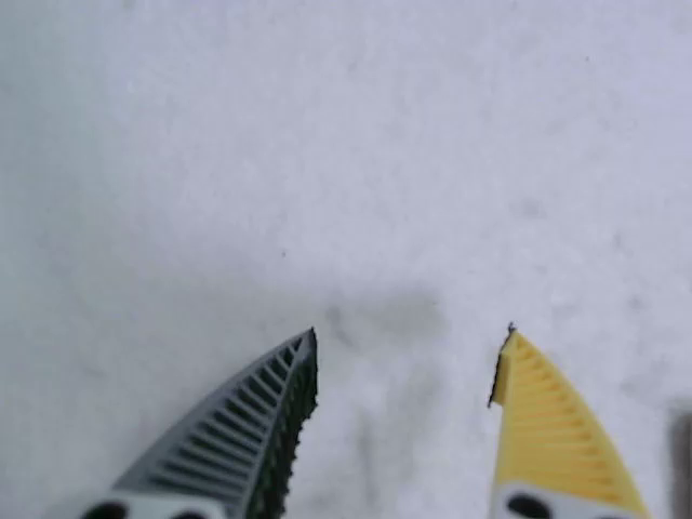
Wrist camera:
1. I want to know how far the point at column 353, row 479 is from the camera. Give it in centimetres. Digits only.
14.0
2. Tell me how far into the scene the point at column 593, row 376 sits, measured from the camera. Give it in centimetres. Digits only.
14.1
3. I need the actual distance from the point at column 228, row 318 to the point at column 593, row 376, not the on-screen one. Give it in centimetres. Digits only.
10.7
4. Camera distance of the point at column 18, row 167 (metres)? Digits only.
0.145
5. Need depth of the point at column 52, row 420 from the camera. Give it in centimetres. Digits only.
14.1
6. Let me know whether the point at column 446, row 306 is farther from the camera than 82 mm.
Yes
